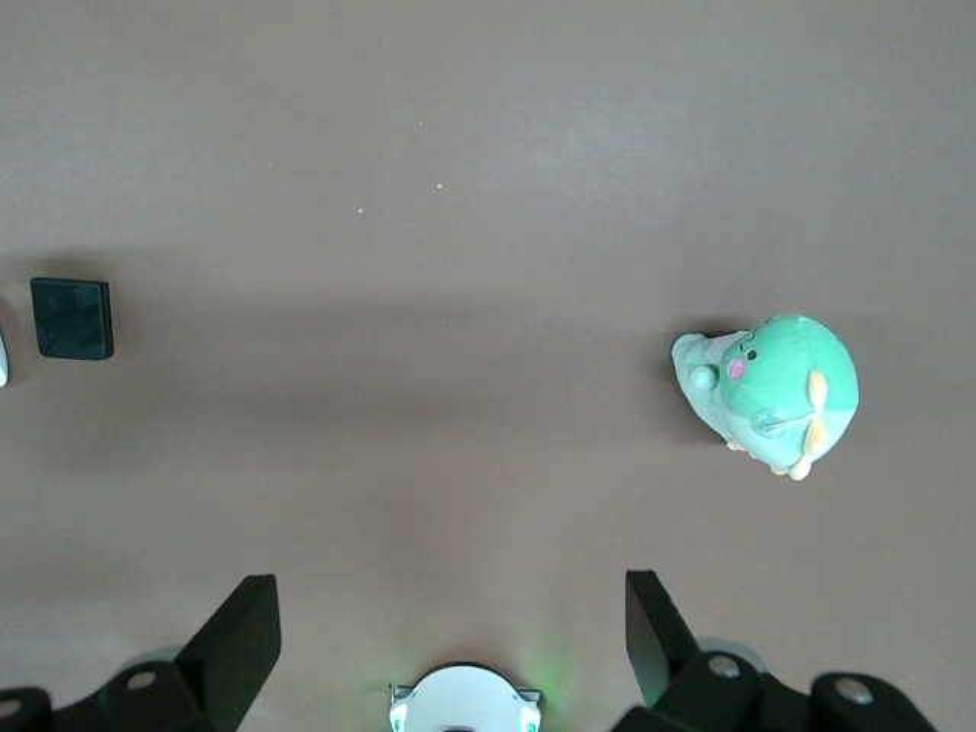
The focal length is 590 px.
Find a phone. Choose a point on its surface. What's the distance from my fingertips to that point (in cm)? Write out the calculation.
Where the fingertips would meet: at (452, 583), depth: about 16.4 cm
Phone: at (73, 319), depth: about 60.8 cm
Ahead = object depth - fingertip depth = 60.8 - 16.4 = 44.4 cm
Right of the fingertips: about -42.3 cm
Down from the fingertips: about -11.1 cm
Distance = sqrt(ahead^2 + right^2 + down^2) = sqrt(44.4^2 + (-42.3)^2 + (-11.1)^2) = 62.3 cm
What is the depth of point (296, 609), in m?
0.713
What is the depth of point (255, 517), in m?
0.682
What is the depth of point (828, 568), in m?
0.681
